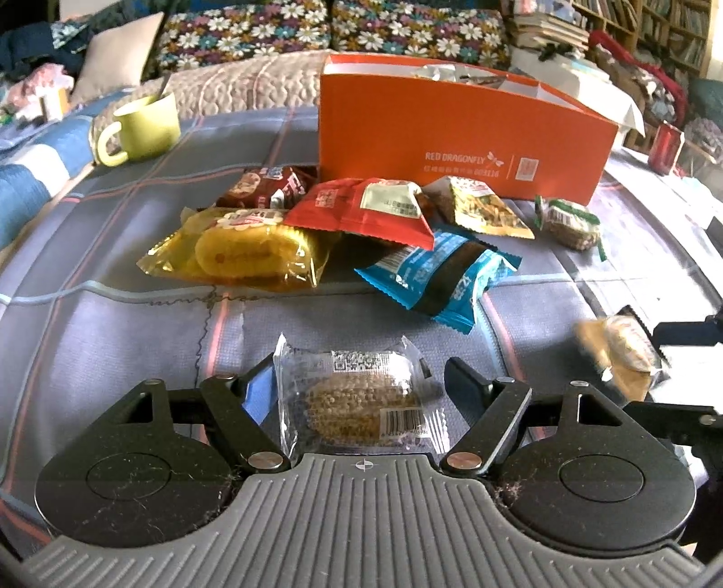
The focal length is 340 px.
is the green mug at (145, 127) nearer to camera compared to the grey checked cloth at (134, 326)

No

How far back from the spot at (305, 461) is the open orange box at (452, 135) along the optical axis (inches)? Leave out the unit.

7.4

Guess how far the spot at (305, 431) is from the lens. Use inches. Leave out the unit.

4.7

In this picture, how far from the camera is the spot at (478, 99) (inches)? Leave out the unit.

8.9

